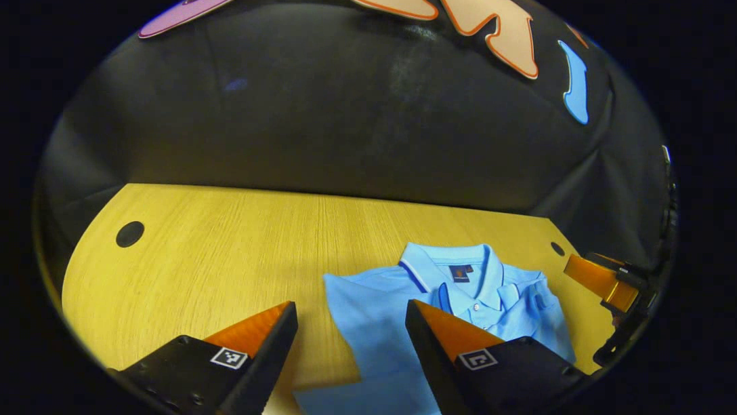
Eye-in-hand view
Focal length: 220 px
Prompt: Find a black cloth wall. Give the pixel, then the depth in millimetres.
Response: (342, 120), 250 millimeters

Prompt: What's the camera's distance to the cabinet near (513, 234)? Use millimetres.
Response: cabinet not visible

Prompt: At which pixel can you see the light blue polo shirt, and how far away, in millimetres?
Response: (389, 310), 182 millimeters

Prompt: Between the yellow wooden table near (213, 255) and the point at (469, 319), how far is it? Use millimetres.
Response: around 289 millimeters

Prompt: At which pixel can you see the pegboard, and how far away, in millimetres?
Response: pegboard not found

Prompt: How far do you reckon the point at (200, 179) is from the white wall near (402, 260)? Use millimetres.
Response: no white wall visible

